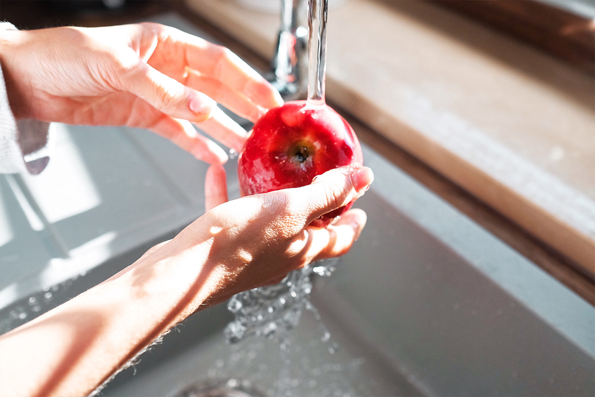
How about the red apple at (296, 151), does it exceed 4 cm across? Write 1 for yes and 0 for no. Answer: 1
